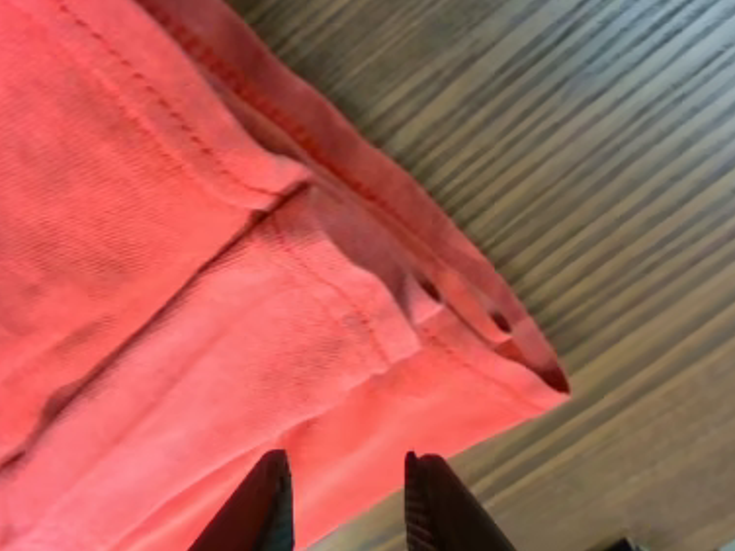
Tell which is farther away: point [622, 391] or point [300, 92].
Point [622, 391]
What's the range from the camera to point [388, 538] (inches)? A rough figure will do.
10 inches
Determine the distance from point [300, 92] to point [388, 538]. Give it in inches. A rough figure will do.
7 inches
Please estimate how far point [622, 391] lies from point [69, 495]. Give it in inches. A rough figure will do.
7 inches
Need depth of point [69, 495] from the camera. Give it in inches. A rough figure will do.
7 inches
